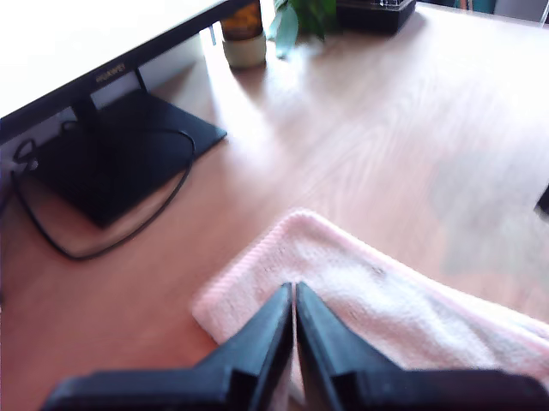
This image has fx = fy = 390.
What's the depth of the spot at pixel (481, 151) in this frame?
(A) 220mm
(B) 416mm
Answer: (B)
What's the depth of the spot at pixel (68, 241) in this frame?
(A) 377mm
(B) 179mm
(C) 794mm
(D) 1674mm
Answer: (A)
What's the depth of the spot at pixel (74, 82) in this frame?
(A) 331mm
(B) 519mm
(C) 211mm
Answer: (A)
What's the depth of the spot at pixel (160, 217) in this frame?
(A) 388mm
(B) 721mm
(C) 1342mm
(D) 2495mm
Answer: (A)
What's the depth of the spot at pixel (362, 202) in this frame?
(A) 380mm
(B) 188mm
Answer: (A)
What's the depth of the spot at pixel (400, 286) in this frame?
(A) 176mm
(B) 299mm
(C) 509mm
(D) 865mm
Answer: (B)
